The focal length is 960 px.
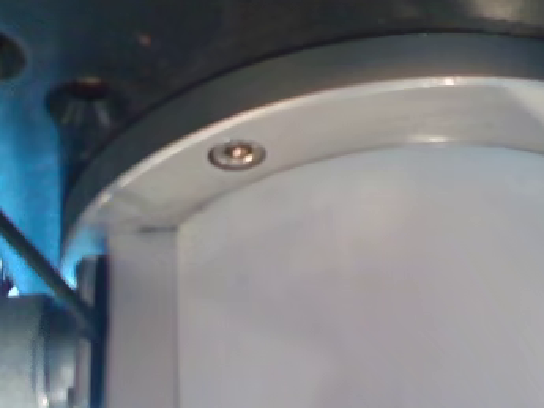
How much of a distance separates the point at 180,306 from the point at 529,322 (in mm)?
52

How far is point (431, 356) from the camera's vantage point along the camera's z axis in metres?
0.125

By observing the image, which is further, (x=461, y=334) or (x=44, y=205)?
(x=44, y=205)

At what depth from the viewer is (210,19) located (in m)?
0.130

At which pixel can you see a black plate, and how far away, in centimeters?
(322, 0), 12.9 centimeters

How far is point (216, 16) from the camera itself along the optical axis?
0.426 feet

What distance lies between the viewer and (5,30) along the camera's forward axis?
0.129 meters

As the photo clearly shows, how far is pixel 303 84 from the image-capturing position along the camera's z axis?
0.442 feet

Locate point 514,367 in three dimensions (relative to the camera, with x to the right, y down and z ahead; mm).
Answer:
(32, 22, 125)

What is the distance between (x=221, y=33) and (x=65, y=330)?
0.055 meters

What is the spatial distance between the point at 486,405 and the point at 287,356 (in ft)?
0.090

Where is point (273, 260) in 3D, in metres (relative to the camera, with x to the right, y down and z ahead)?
(0.000, 0.008, 0.139)

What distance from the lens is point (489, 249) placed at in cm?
13.5

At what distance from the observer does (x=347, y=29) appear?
0.134m

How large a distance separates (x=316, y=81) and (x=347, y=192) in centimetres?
1.7

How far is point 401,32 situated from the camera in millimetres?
135

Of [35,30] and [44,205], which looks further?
[44,205]
